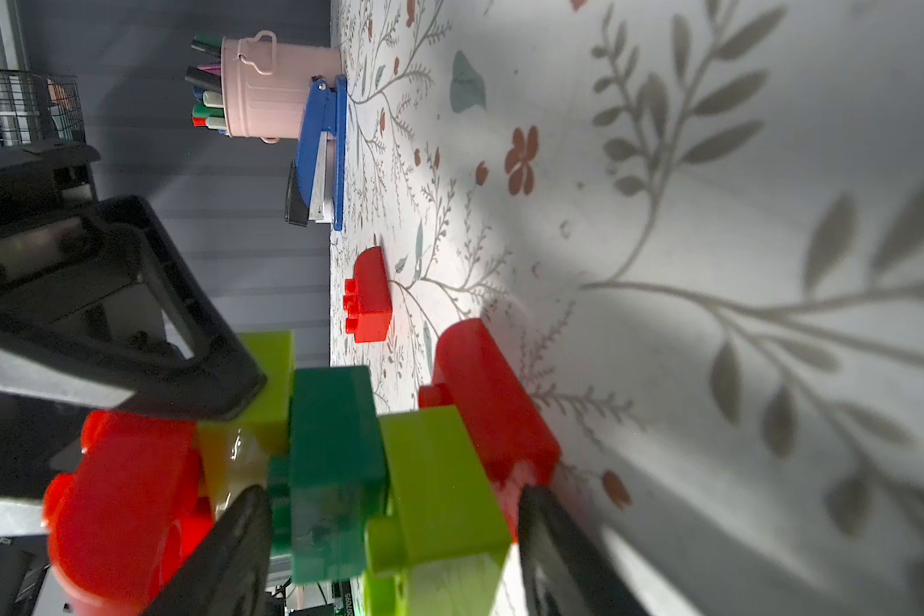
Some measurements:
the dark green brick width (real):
1.9 cm
